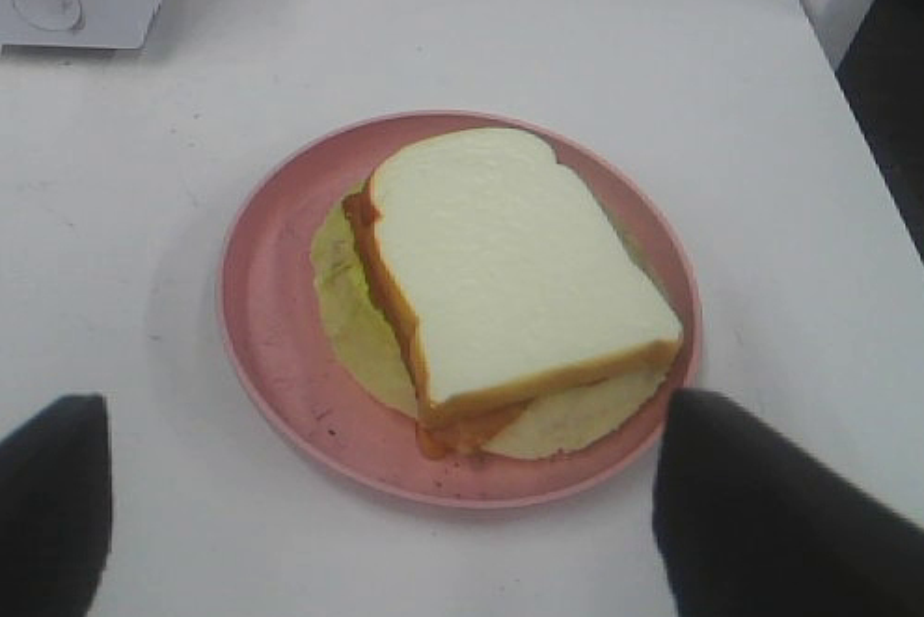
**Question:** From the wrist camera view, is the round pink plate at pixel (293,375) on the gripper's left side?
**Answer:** Yes

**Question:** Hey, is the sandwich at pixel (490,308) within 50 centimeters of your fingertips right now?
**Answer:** Yes

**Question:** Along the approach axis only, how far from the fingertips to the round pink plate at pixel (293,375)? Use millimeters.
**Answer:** 247 millimeters

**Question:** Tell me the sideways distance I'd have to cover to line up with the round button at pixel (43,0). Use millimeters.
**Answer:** Left by 170 millimeters

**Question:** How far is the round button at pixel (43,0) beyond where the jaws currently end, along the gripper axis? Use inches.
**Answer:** 15.8 inches

